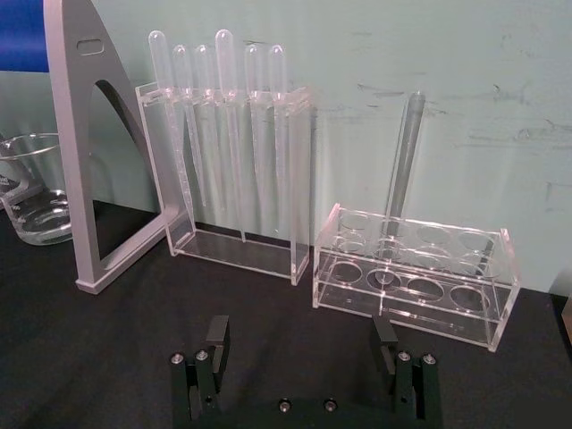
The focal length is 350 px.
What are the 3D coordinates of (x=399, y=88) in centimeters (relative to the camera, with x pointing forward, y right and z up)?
(30.3, 10.0, 10.9)

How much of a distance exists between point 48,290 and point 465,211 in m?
0.423

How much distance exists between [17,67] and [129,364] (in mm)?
285

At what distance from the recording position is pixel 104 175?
1.668 feet

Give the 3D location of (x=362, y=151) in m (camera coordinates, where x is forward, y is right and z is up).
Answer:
(0.344, 0.077, 0.062)

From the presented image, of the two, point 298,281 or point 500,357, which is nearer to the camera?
point 500,357

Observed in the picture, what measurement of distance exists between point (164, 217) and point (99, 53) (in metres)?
0.168

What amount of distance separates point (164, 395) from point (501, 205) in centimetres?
32.5

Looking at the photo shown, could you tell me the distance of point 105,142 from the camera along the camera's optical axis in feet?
1.552

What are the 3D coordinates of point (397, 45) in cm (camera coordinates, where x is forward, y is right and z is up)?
(28.8, 9.3, 14.0)

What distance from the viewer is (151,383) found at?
26.5 centimetres

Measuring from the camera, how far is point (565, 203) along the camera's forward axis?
298 millimetres

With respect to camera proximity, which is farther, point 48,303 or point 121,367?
point 48,303

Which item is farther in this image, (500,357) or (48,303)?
(48,303)

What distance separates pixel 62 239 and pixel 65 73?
0.228m

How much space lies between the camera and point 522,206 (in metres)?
0.312

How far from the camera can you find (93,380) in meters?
0.268

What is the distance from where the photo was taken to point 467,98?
28.7 cm

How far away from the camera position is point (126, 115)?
0.363 m

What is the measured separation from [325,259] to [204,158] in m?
0.187

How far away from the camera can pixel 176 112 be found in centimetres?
38.1
